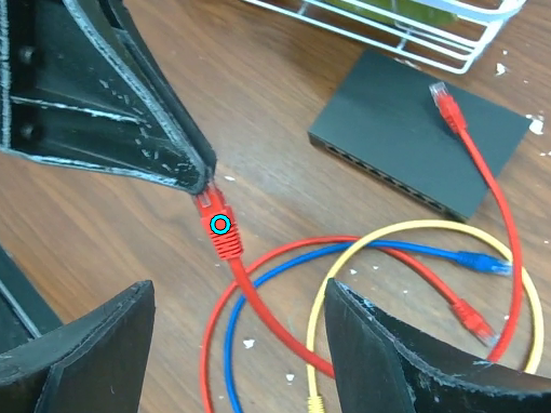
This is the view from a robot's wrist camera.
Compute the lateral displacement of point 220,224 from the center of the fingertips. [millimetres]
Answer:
8 mm to the left
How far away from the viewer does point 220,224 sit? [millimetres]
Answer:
186 mm
